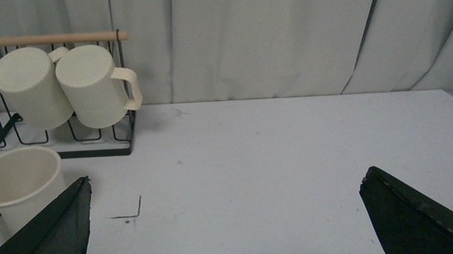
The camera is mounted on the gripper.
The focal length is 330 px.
The straight-line distance between the gripper tips and the small white cup seen at <19, 181> is 39 centimeters.
